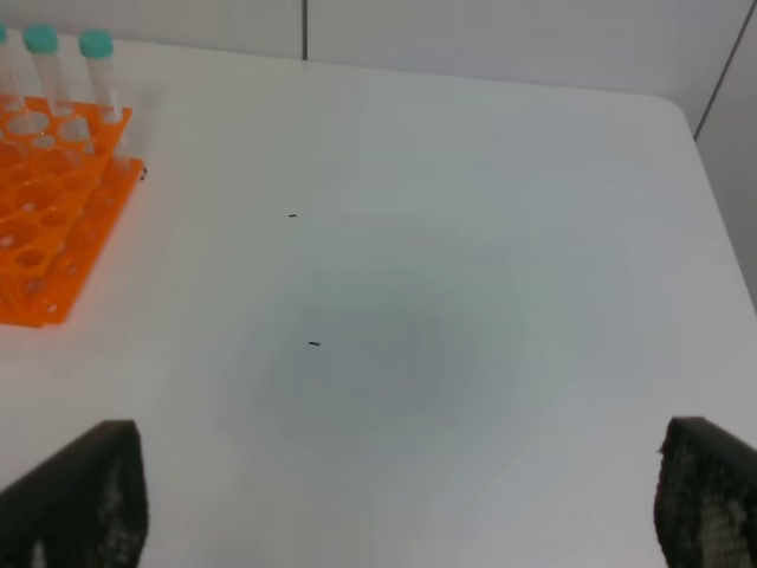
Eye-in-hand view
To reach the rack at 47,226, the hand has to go left.
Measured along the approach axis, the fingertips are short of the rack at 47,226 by 13.7 inches.
